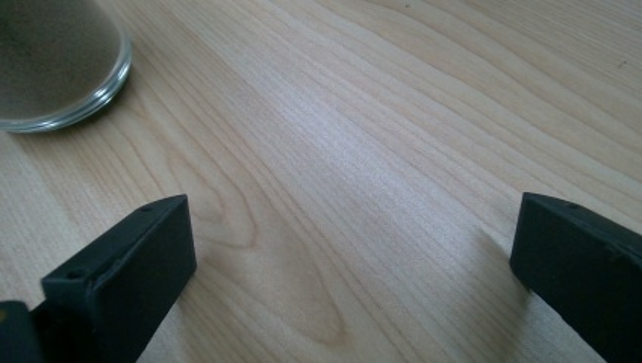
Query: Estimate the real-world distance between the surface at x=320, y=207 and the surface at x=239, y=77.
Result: 0.064 m
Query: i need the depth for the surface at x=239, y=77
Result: 0.130 m
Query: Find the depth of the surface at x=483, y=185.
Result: 0.110 m
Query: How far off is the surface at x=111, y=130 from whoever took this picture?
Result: 0.118 m
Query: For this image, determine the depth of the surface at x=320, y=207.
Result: 0.106 m
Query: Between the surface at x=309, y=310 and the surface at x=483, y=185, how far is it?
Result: 0.070 m
